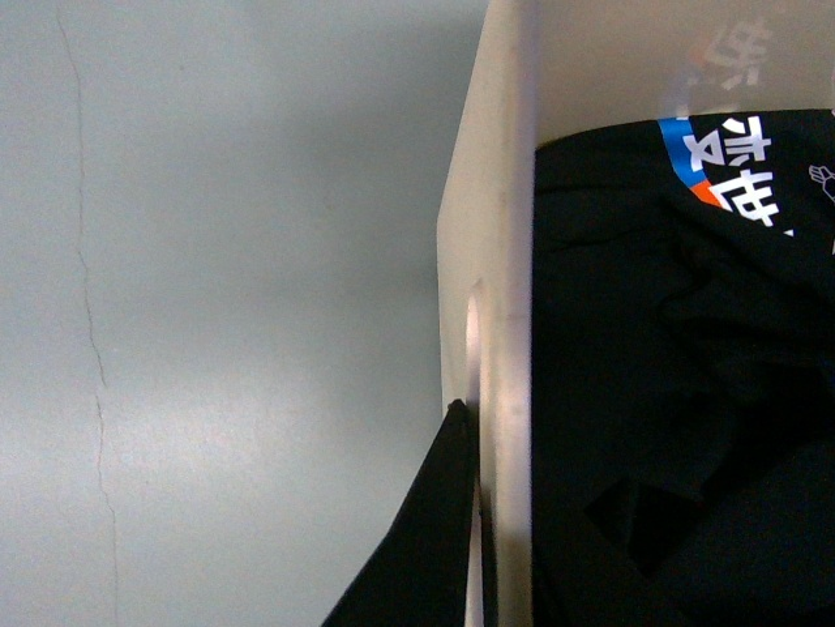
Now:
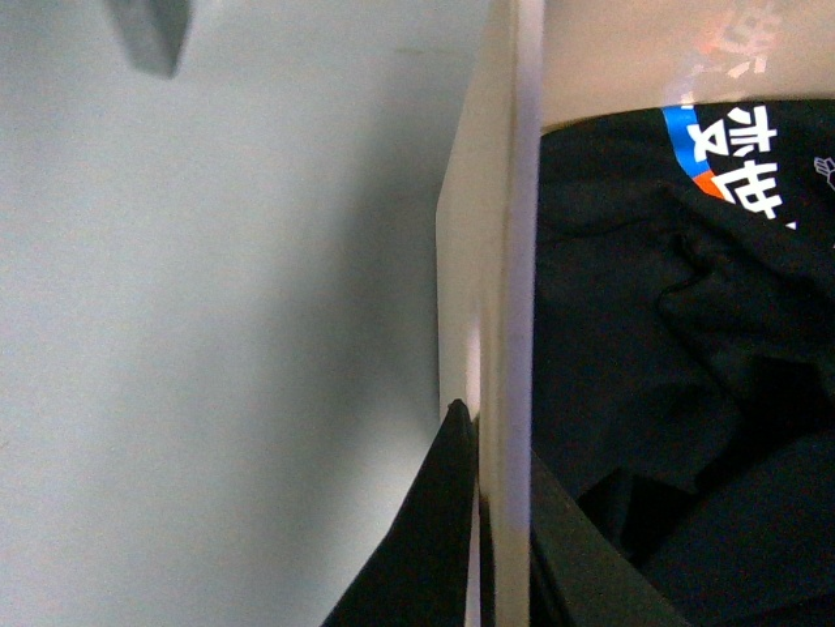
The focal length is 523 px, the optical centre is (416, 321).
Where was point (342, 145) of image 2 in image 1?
[311, 76]
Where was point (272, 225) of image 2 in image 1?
[231, 170]
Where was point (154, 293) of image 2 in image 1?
[96, 251]
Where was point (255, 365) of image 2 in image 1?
[216, 332]
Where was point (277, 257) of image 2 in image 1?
[238, 208]
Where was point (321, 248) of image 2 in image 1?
[290, 197]
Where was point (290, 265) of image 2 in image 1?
[254, 217]
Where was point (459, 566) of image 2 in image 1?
on the gripper
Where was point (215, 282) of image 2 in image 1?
[168, 238]
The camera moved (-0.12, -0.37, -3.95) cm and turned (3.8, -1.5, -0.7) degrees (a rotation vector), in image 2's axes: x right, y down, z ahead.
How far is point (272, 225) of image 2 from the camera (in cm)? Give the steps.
Same point in image 1: (231, 170)
Lens distortion: small
Corrected for the turn = (231, 170) rotated by (-3.8, 1.5, 0.7) degrees = (251, 206)
Parallax in x = 251 − 272 = -21 px
Pixels from centre = 251 − 416 = -165 px
Depth = (focal length × move right − pixels from centre × move ahead) / parallax = (523 × (-0.12) − (-165) × (-3.95)) / (-21) = (-62.76 − 651.75) / (-21) = -714.51 / (-21) = 34.0 cm
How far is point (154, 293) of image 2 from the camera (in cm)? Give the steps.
Same point in image 1: (96, 251)
Lens distortion: small
Corrected for the turn = (96, 251) rotated by (-3.8, 1.5, 0.7) degrees = (117, 283)
Parallax in x = 117 − 154 = -37 px
Pixels from centre = 117 − 416 = -299 px
Depth = (focal length × move right − pixels from centre × move ahead) / parallax = (523 × (-0.12) − (-299) × (-3.95)) / (-37) = (-62.76 − 1181.05) / (-37) = -1243.81 / (-37) = 33.6 cm
